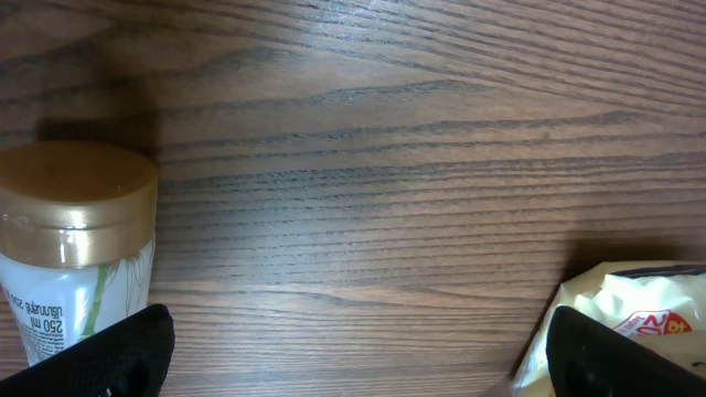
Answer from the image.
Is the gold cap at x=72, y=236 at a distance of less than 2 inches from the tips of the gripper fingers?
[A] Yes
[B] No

B

